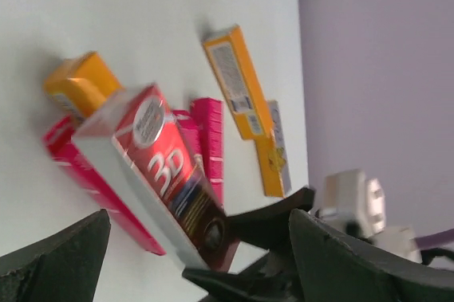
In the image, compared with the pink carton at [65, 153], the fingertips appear lower.
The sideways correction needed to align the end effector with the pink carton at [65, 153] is 11.5 cm to the left.
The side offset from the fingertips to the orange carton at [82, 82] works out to 9.5 cm to the left.
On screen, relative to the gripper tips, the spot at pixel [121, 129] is higher.
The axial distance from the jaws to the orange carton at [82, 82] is 14.2 cm.
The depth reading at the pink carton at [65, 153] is 26.6 cm.
